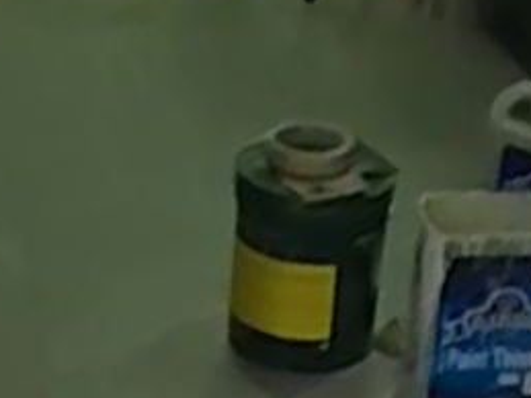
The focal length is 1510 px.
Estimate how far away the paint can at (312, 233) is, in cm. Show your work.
Opposite edges: (321, 123), (289, 371)
Real size ≈ 26.6 cm
Apparent size = √((321 - 289)² + (371 - 123)²) = 250 px
Distance = focal length · real size / apparent size = 1510 · 26.6 / 250 = 160.7 cm
